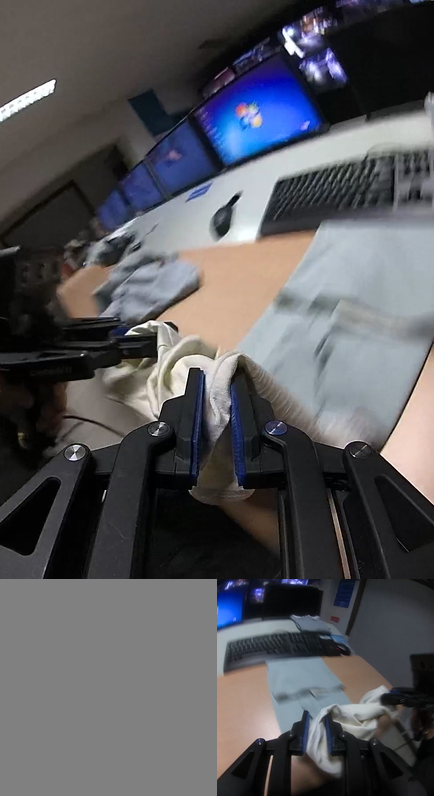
How much greater is the camera distance to the brown table at 237,706 than to the cream-white garment at 352,717? Report lengths in cm.
=> approx. 5.6 cm
I'd like the distance from the camera to the black keyboard at 276,647. Report lengths in cm.
=> approx. 35.3 cm
Which of the spot at pixel 264,634 and the folded light grey-blue garment at 303,682 is at the front, depth-wise?
=> the folded light grey-blue garment at 303,682
Taking depth into account, what's the distance between the brown table at 237,706 and the folded light grey-blue garment at 303,682? Report lengths in cm.
=> approx. 20.3 cm
How far is the spot at pixel 300,605 from where the picture was taken? Report lengths in cm.
=> approx. 54.2 cm
